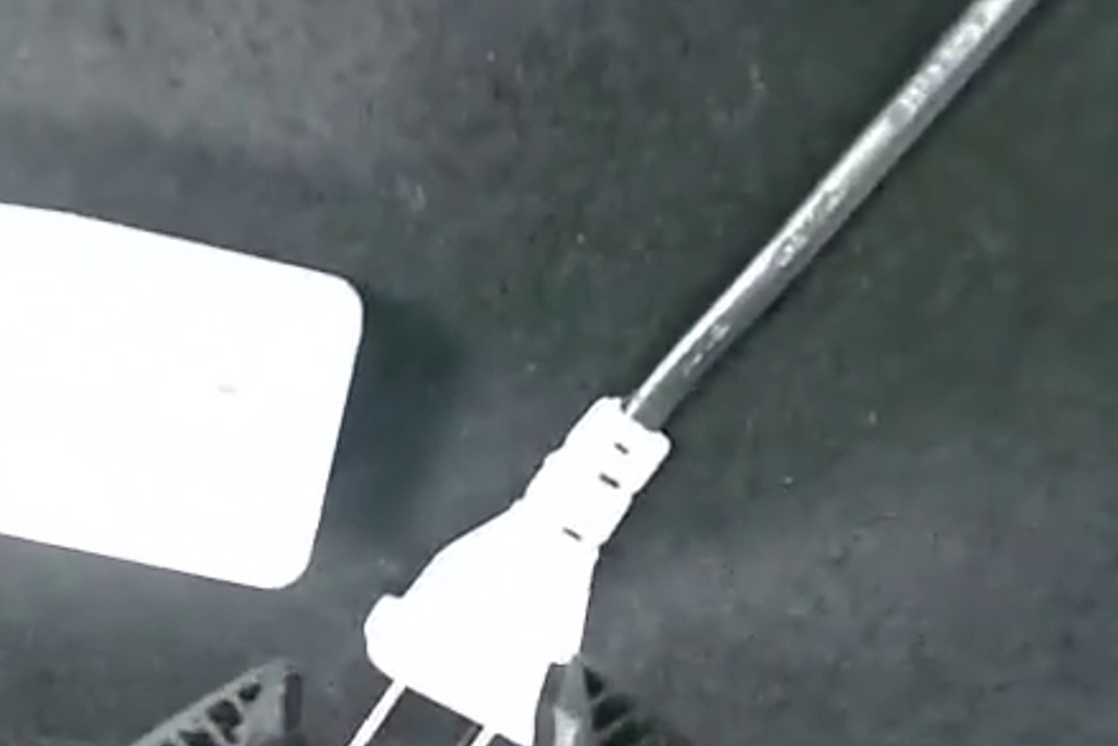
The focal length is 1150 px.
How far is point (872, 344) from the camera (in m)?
0.124
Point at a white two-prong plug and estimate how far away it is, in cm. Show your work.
Location: (495, 612)
Edge pixels: (434, 557), (581, 633)
Apparent span = sqrt((581 - 434)^2 + (633 - 557)^2) = 165 px
Real span ≈ 2.0 cm
Depth = focal length * real span / apparent span = 1150 * 2.0 / 165 = 13.9 cm
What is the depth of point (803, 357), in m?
0.125
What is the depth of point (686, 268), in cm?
12.2
